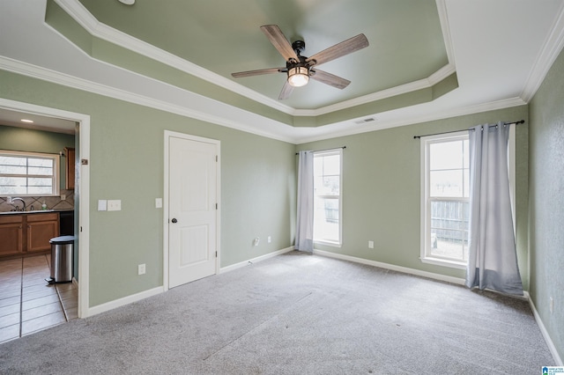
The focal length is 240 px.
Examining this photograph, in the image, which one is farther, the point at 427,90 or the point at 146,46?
the point at 427,90

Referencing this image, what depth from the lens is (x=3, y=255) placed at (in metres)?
4.48

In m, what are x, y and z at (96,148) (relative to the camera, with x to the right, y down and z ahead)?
(-2.07, -0.44, 2.68)

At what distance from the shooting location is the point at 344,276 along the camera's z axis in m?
3.76

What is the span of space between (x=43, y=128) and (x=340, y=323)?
21.5 feet

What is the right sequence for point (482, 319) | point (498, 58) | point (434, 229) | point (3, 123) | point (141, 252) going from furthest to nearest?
point (3, 123)
point (434, 229)
point (141, 252)
point (482, 319)
point (498, 58)

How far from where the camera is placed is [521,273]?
3.00 meters

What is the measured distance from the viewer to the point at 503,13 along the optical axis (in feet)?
5.28

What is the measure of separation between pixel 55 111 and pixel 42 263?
3.61 m

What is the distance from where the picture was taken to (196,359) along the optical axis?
195 centimetres

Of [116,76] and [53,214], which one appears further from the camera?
[53,214]

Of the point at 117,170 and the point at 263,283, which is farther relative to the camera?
the point at 263,283

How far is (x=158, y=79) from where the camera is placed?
8.59ft

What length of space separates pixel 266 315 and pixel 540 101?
361 centimetres

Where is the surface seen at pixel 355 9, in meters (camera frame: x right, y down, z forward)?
(0.60, -1.46, 1.96)

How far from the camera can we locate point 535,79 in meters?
2.42

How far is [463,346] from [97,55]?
4.21 metres

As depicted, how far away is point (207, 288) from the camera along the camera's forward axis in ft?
10.9

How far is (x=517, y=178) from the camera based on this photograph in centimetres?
302

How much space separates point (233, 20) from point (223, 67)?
0.82m

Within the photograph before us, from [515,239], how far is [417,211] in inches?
45.8

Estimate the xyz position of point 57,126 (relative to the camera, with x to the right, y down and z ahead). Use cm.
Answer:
(-443, -121, 473)

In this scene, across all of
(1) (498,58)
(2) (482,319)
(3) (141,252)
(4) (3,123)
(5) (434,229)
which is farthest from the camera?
(4) (3,123)
